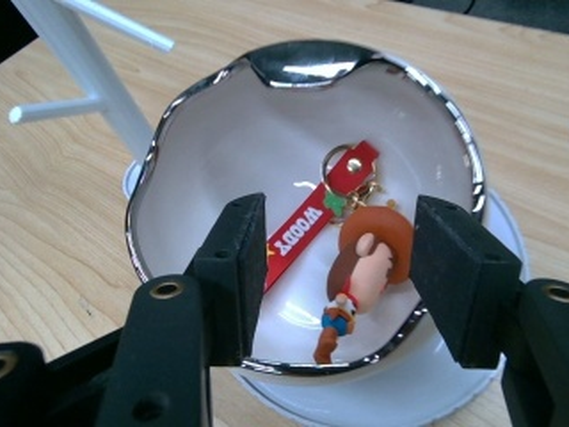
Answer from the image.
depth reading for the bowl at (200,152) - 18.2cm
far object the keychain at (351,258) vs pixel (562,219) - pixel (562,219)
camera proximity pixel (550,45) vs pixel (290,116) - pixel (290,116)
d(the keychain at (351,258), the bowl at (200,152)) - 8.6cm
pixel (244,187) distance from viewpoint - 20.3cm
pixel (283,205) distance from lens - 20.4cm
